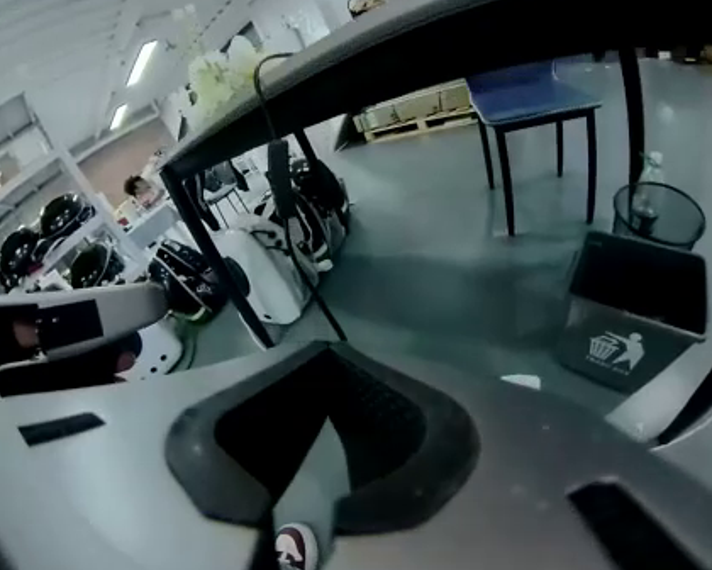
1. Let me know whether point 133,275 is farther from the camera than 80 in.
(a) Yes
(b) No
b
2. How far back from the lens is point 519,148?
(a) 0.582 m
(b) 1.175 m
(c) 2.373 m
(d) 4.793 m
b
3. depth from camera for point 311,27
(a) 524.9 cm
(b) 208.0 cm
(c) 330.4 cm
b
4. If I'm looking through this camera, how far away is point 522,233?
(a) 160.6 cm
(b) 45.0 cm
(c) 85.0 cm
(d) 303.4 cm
c
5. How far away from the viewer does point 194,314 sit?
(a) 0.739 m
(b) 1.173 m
b
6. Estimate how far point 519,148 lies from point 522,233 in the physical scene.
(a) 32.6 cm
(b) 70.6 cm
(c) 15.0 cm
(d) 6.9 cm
b
